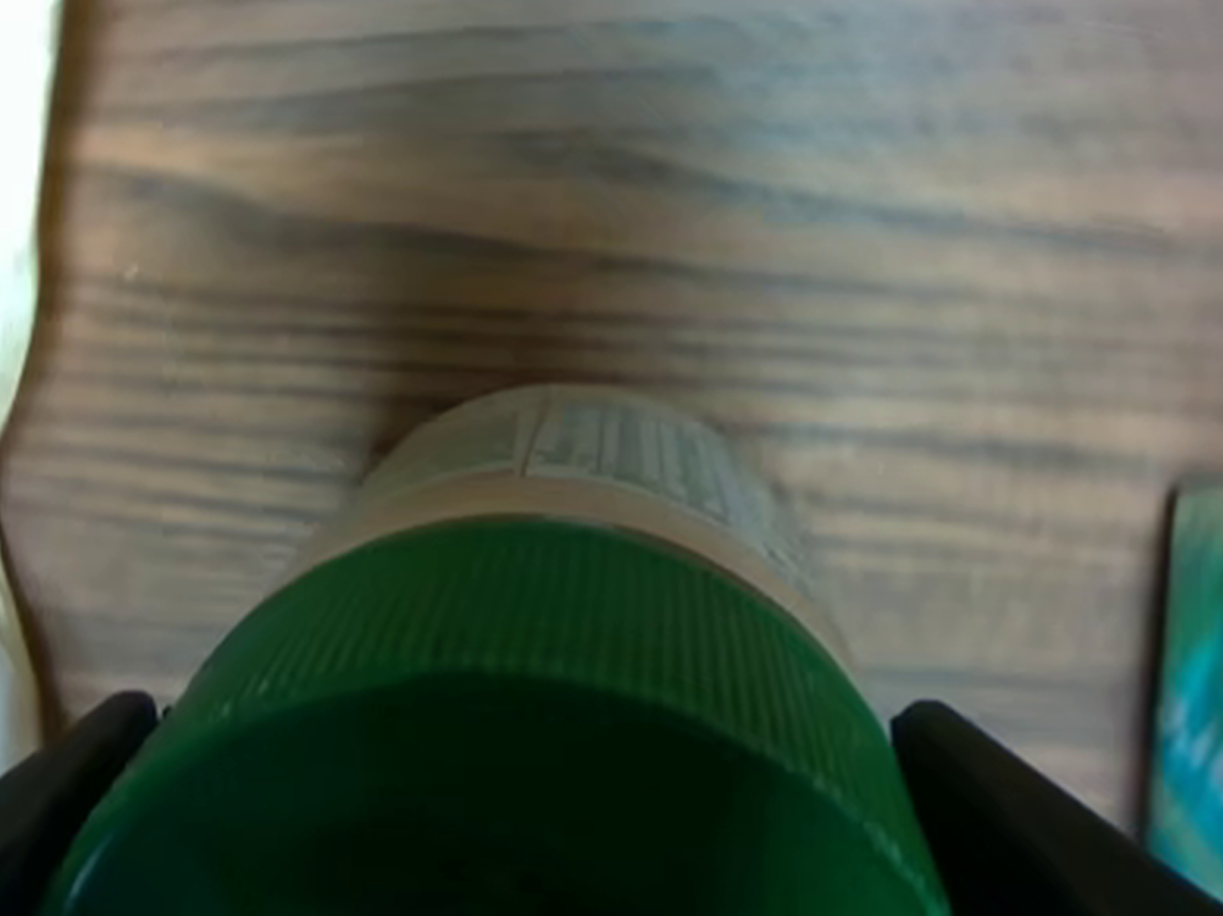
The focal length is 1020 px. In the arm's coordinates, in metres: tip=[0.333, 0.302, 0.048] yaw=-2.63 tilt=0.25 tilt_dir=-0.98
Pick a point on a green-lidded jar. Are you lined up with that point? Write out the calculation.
Green-lidded jar: pixel (523, 733)
Going straight down, the gripper lands at: (562, 552)
Offset right in the image ≈ 0.000 m
Offset up in the image ≈ 0.020 m (measured parallel to the ground, though from here the point appears below the landing spot)
Image right, in the arm's axes = (cos(yaw), sin(yaw)) = (cos(-2.63), sin(-2.63)) = (-0.872, -0.490)
Image up, in the arm's axes = (-sin(yaw), cos(yaw)) = (0.490, -0.872)
Move = offset right × image right + offset up × image up = 0.000 × (-0.872, -0.490) + 0.020 × (0.490, -0.872) = (0.010, -0.017) m
Target = tip + move = (0.333, 0.302) + (0.010, -0.017) = (0.343, 0.285) m
Length of the move = √(0.010² + (-0.017)²) = 0.01972 m
Lined up (within 0.02 m)? 0.01972 < 0.02, so yes
